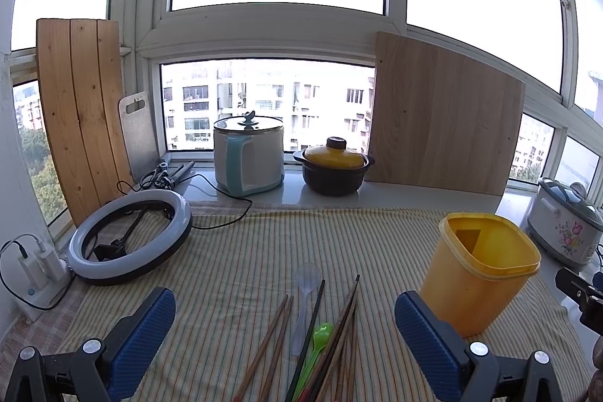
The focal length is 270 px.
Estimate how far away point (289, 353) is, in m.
0.28
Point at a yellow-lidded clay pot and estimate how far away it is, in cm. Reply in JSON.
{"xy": [335, 165], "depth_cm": 57.6}
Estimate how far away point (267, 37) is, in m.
0.56
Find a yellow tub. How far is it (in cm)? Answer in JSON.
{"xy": [475, 271], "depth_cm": 20.7}
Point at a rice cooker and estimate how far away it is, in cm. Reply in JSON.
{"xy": [250, 156], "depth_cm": 54.1}
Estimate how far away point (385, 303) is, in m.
0.34
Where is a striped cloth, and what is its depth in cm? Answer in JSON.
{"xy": [239, 254], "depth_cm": 42.4}
